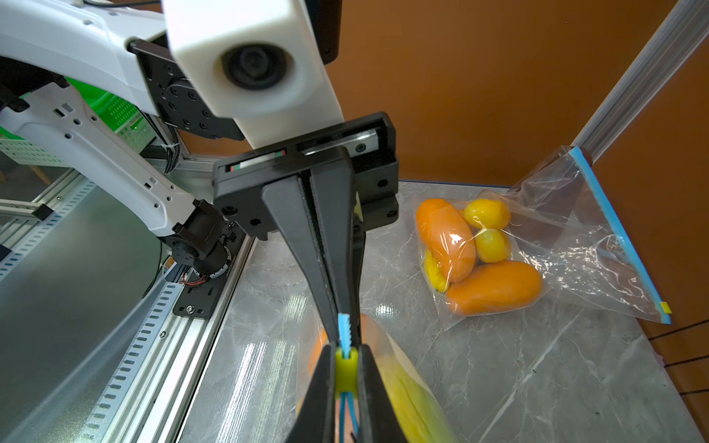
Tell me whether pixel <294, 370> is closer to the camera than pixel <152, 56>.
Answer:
No
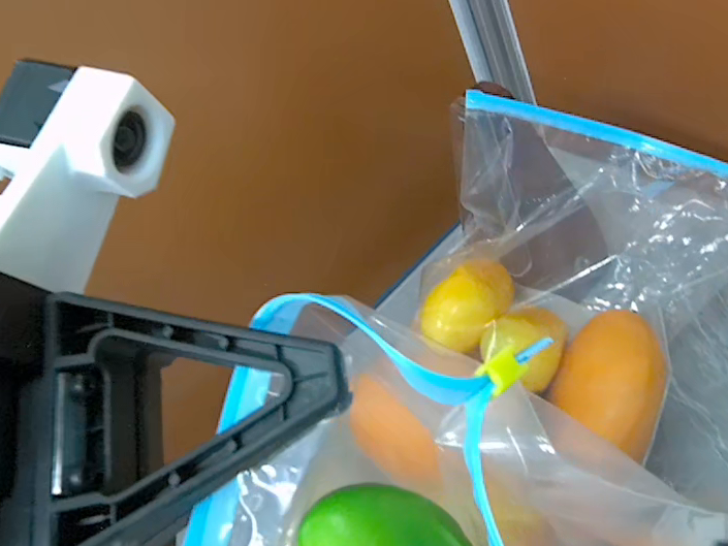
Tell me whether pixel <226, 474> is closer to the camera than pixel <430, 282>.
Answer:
Yes
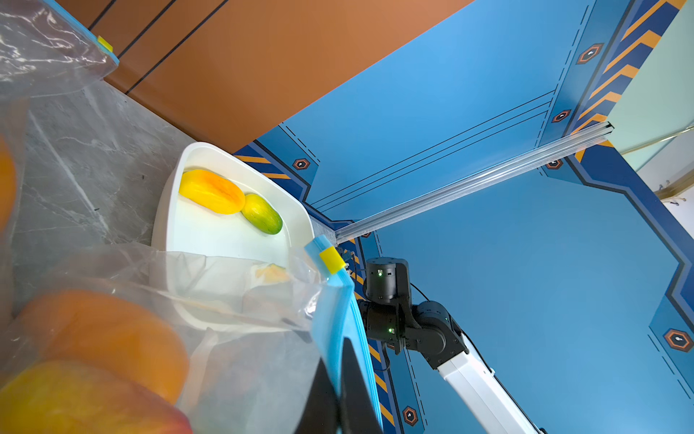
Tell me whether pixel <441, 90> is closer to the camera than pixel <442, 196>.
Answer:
Yes
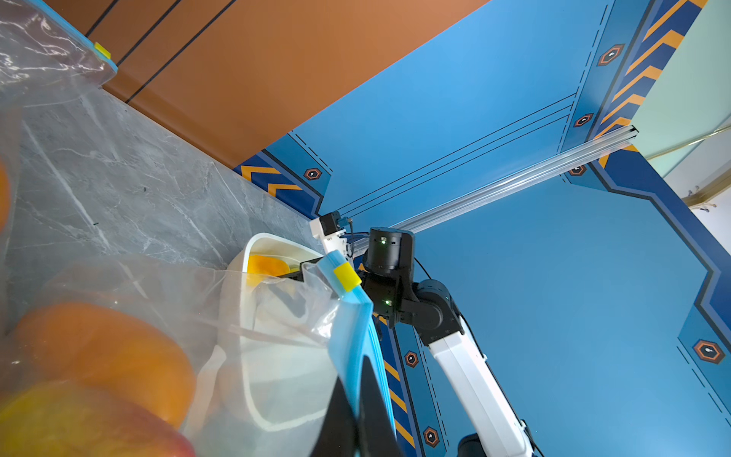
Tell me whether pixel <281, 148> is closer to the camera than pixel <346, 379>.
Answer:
No
